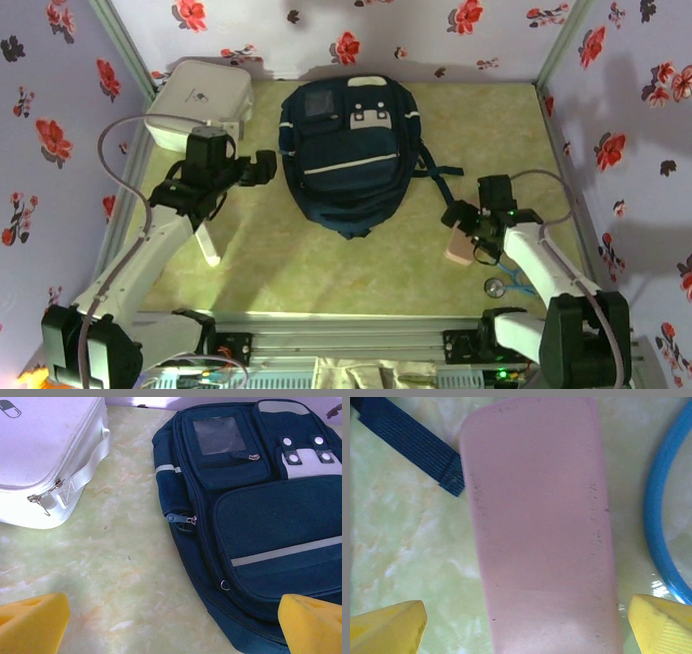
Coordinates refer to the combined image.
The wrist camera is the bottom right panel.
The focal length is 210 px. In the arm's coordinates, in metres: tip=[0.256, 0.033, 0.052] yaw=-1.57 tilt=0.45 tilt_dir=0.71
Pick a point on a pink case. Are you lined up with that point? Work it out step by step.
Pink case: at (537, 520)
Spot straight below the gripper: (533, 596)
Error right in the image ≈ 0.003 m
Error up in the image ≈ 0.038 m
Image right, in the arm's axes = (cos(yaw), sin(yaw)) = (cos(-1.57), sin(-1.57)) = (0.001, -1.000)
Image up, in the arm's axes = (-sin(yaw), cos(yaw)) = (1.000, 0.001)
Move = error right × image right + error up × image up = 0.003 × (0.001, -1.000) + 0.038 × (1.000, 0.001) = (0.038, -0.003) m
Goal = tip + move = (0.256, 0.033) + (0.038, -0.003) = (0.294, 0.030) m
Length of the move = √(0.038² + (-0.003)²) = 0.038 m
Lined up (within 0.02 m)? 0.038 ≥ 0.02, so no
